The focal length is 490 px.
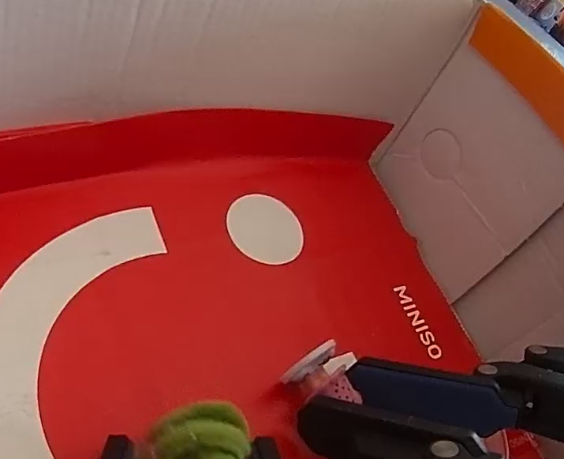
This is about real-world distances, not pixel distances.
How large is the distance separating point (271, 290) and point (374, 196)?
8.6 centimetres

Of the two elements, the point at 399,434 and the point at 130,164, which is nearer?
the point at 399,434

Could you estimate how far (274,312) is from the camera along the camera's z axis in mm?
167

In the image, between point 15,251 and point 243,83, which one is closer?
point 15,251

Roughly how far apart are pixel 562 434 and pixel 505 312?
7.8 centimetres

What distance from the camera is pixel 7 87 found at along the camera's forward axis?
0.122 metres

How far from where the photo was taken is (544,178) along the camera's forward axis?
0.176 meters

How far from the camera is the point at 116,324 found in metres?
0.137

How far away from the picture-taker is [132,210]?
0.165 meters

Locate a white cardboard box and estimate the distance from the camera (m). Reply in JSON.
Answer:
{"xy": [31, 16], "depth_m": 0.112}

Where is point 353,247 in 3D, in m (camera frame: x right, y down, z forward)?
(0.030, 0.007, 0.204)

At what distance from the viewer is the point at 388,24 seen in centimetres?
17.8

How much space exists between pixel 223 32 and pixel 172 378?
0.112 metres

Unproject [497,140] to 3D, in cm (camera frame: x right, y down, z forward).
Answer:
(9.3, -4.1, 19.2)

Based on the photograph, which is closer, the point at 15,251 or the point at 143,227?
the point at 15,251

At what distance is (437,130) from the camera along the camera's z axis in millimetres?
218

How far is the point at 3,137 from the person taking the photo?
5.13 inches
